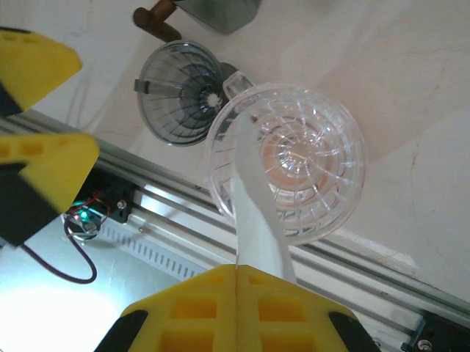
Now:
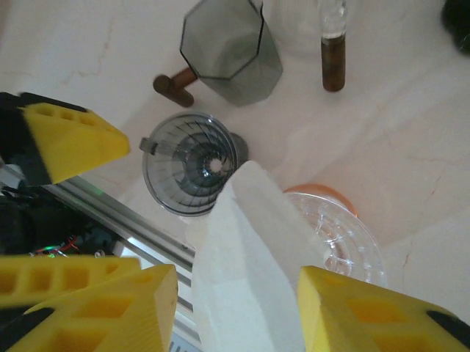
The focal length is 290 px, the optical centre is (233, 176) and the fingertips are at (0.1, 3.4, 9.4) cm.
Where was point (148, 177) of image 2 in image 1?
[145, 115]
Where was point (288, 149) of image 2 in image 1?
[281, 69]
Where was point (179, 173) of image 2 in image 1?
[177, 110]
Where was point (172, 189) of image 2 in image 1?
[171, 125]
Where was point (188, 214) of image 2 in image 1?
[187, 144]
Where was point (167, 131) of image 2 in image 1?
[155, 67]
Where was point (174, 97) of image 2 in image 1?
[158, 33]
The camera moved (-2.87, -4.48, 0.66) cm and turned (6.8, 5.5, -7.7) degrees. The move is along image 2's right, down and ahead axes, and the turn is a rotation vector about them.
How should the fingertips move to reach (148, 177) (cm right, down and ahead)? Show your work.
In image 1: (145, 115)
Lens distortion: small
Without the rotation = (145, 115) rotated by (-6.8, -5.5, 7.7) degrees = (123, 136)
Shift in y = 136 - 177 = -41 px
Pixels from centre = 136 - 176 = -40 px
Depth = (focal length · move down - pixels from centre · move ahead) / shift = (290 · (-4.48) - (-40) · 0.66) / (-41) = (-1299.2 - (-26.4)) / (-41) = -1272.8 / (-41) = 31.0 cm
Right of the camera = (x - centre x) · depth / focal length = (148 - 233) · 31.0 / 290 = -9.1 cm
Down from the camera = (y - centre y) · depth / focal length = (177 - 176) · 31.0 / 290 = 0.1 cm
Offset = (right, down, depth) - fingertips = (-9.1, 0.1, 31.0) - (0.1, 3.4, 9.4) = (-9.2, -3.3, 21.6) cm
Would closing now pinch that exact spot? no
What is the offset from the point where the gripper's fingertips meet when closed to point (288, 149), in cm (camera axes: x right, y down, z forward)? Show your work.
In image 1: (281, 69)
Lens distortion: small
Without the rotation = (281, 69) rotated by (-6.8, -5.5, 7.7) degrees = (263, 113)
Shift in y = 113 - 149 = -36 px
Pixels from centre = 113 - 176 = -63 px
Depth = (focal length · move down - pixels from centre · move ahead) / shift = (290 · (-4.48) - (-63) · 0.66) / (-36) = (-1299.2 - (-41.58)) / (-36) = -1257.62 / (-36) = 34.9 cm
Right of the camera = (x - centre x) · depth / focal length = (288 - 233) · 34.9 / 290 = 6.6 cm
Down from the camera = (y - centre y) · depth / focal length = (149 - 176) · 34.9 / 290 = -3.2 cm
Offset = (right, down, depth) - fingertips = (6.6, -3.2, 34.9) - (0.1, 3.4, 9.4) = (6.5, -6.6, 25.5) cm
Would closing now pinch that exact spot? no
